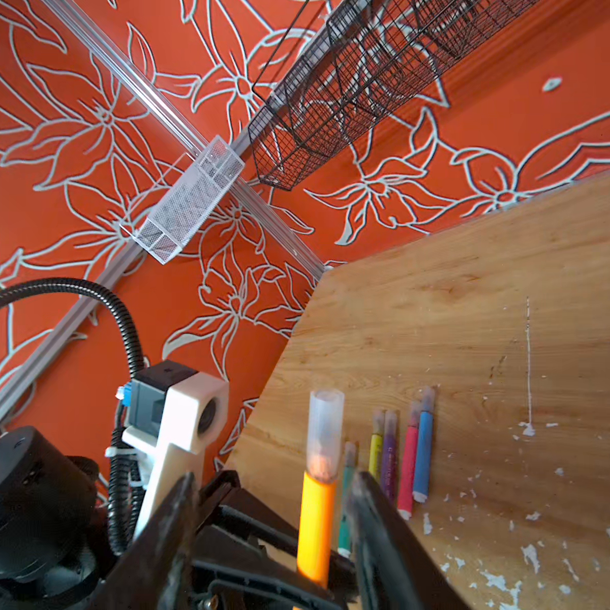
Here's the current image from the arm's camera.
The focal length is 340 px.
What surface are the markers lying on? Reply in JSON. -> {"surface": "worn wooden tabletop"}
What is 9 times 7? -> Nine times seven is 63.
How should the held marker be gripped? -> Grip it gently but firmly around the barrel so it neither slips nor gets crushed.
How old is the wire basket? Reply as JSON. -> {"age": null, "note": "can't tell from the photo"}
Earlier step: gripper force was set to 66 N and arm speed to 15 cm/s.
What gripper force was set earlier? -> 66 N
What is the current distance between the fingertips and the spot at x=317, y=522, in cm? Tell me briefly. -> The fingertips are 7.5 cm from the spot at x=317, y=522.
